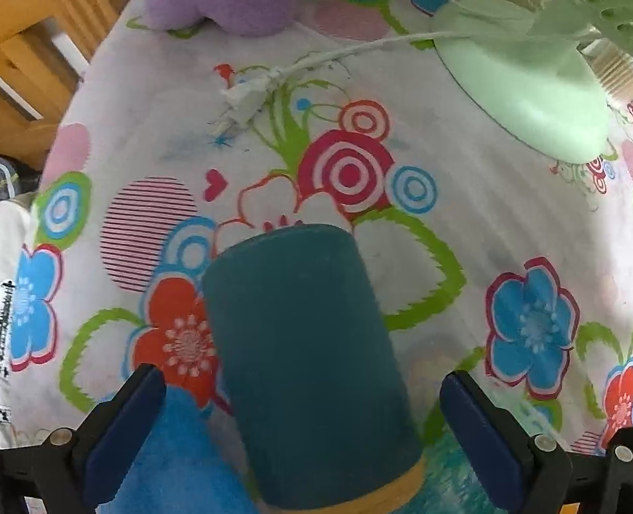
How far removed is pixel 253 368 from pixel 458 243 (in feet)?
0.408

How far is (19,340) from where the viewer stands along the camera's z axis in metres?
0.143

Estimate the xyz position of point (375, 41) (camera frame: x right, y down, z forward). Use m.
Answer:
(0.043, -0.150, 0.193)

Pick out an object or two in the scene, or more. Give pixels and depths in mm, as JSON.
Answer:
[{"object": "dark cup", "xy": [306, 371], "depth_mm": 101}]

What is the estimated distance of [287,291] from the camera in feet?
0.357

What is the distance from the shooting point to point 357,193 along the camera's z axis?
171 mm

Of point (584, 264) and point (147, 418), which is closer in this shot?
point (147, 418)

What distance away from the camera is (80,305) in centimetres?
15.1

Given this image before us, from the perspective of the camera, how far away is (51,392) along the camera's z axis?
0.453 ft

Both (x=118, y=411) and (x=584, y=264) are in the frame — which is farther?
(x=584, y=264)

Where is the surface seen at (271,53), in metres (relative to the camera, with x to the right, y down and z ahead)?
(-0.028, -0.137, 0.191)

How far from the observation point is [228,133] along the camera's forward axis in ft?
0.576

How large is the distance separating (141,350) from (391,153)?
0.171 meters

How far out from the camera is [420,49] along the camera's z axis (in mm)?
198

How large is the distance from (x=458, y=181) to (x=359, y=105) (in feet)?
0.240

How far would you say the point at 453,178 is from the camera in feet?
0.575

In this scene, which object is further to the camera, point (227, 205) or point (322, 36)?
point (322, 36)

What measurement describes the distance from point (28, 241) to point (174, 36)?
181 mm
